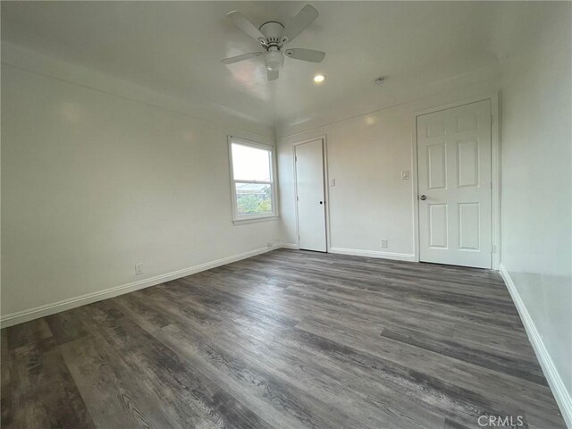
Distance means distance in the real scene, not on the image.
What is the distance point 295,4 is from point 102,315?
3.09m

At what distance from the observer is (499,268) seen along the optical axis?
8.57 feet

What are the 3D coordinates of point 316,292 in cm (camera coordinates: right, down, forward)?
(32, 82, 233)

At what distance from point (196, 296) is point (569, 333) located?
2637 millimetres

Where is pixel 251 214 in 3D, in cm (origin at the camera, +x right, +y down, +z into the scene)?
(-63, -1, 410)

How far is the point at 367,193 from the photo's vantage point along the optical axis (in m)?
3.52

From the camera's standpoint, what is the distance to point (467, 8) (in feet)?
5.82

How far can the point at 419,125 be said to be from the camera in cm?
302

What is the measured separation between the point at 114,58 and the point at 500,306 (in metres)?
4.20

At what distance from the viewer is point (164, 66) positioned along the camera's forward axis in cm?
240

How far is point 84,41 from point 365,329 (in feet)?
11.0

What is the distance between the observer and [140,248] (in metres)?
2.73

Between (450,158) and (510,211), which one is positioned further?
(450,158)

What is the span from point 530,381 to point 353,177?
2902mm

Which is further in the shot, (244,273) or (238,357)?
(244,273)

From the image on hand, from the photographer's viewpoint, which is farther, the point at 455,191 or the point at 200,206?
the point at 200,206

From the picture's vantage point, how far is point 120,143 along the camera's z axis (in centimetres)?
257

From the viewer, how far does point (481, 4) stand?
1745mm

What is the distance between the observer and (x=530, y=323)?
57.1 inches

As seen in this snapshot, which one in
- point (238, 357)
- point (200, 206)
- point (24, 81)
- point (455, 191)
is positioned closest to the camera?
point (238, 357)

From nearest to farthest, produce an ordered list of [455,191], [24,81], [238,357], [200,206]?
[238,357] < [24,81] < [455,191] < [200,206]

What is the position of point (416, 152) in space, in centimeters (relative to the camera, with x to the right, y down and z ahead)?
(178, -85, 306)

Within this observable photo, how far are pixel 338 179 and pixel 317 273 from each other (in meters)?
1.67
